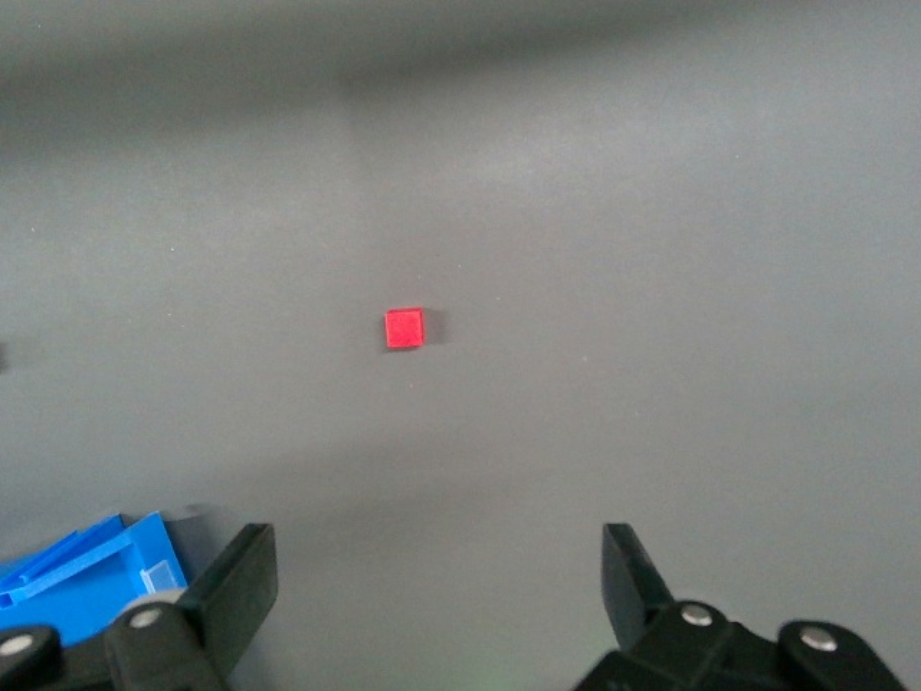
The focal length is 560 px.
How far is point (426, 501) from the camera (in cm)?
63.1
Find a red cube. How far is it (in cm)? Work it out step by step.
Location: (405, 324)
Edges: (404, 308), (404, 347)
Span in the image = 347 - 308 = 39 px
Physical span ≈ 4.0 cm
Distance = focal length · physical span / span in the image = 560 · 4.0 / 39 = 57.4 cm
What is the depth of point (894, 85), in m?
0.560
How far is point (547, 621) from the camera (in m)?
0.656
